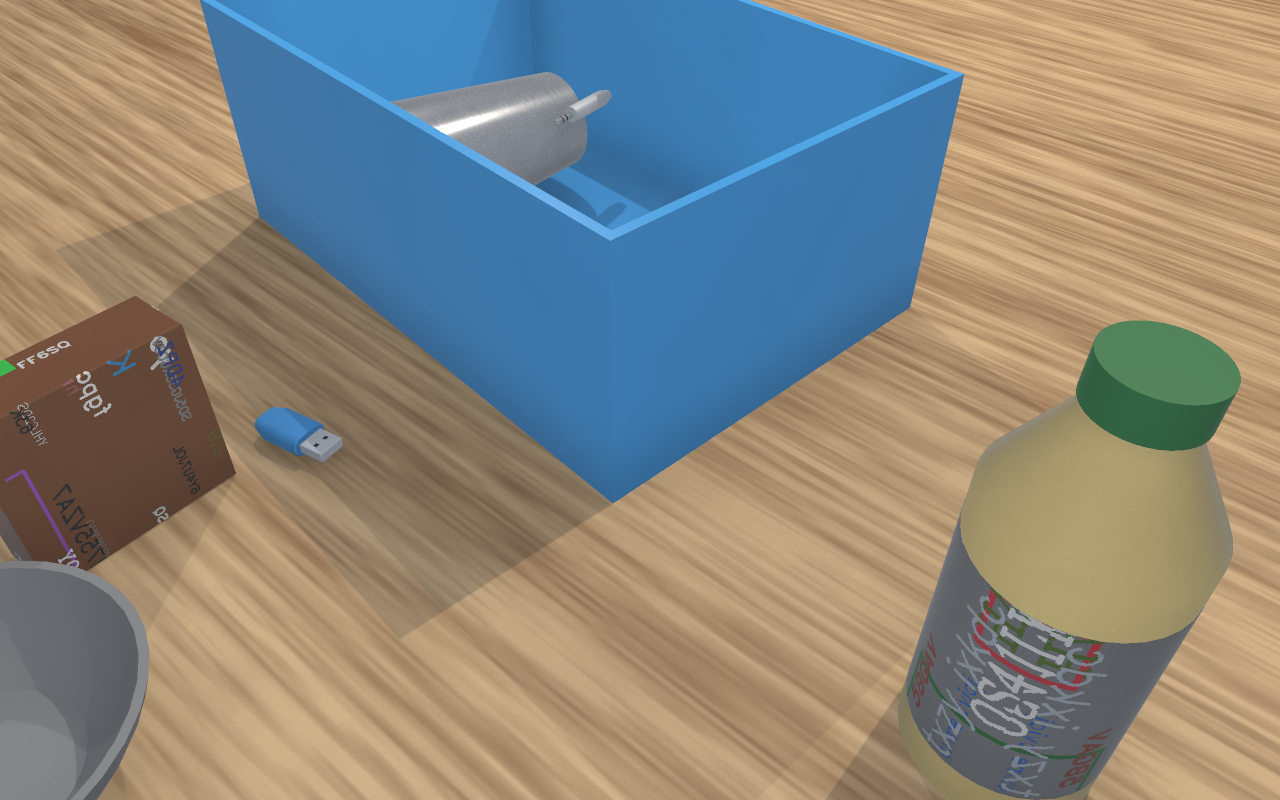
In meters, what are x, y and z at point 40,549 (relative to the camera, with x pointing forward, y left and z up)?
(0.337, 0.207, -0.052)

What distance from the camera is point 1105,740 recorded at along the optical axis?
0.261 m

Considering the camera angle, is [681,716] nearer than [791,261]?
Yes

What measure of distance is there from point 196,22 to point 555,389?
0.595 meters

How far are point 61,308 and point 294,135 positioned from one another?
14.8cm

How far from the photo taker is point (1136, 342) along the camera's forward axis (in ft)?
0.716

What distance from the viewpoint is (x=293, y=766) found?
0.300m

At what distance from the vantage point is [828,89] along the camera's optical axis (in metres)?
0.462

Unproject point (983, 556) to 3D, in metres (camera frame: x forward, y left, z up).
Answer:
(0.242, -0.085, -0.039)

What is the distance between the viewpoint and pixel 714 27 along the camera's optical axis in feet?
1.632

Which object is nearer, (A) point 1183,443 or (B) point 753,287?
(A) point 1183,443

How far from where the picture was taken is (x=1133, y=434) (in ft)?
0.691

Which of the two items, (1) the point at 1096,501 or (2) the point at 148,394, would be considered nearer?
(1) the point at 1096,501

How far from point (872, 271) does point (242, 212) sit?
0.353 m

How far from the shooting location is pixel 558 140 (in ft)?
1.733

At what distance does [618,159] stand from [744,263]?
26.0 centimetres

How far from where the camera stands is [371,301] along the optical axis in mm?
481
